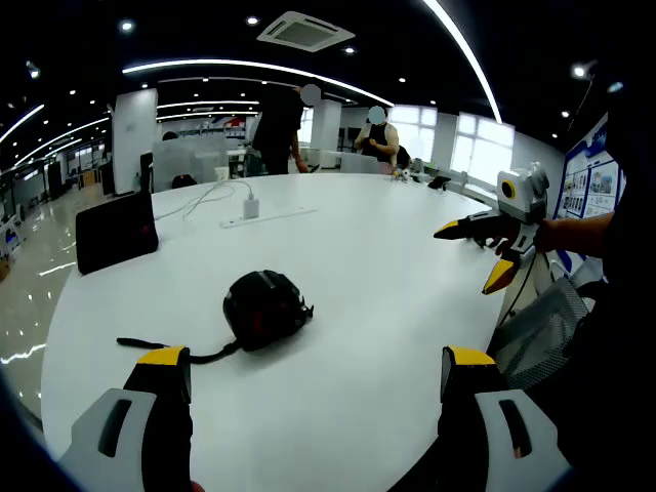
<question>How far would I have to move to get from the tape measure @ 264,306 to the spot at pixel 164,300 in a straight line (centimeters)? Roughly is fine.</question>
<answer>21</answer>
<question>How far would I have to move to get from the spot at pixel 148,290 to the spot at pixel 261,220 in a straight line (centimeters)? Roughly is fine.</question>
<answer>36</answer>
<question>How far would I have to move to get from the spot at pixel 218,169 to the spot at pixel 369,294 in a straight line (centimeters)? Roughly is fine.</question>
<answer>90</answer>
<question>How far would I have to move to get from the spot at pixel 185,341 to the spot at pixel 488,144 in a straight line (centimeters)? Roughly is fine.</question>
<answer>601</answer>
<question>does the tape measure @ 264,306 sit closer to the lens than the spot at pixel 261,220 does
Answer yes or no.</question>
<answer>yes</answer>
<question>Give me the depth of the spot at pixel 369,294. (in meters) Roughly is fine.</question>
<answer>0.35</answer>
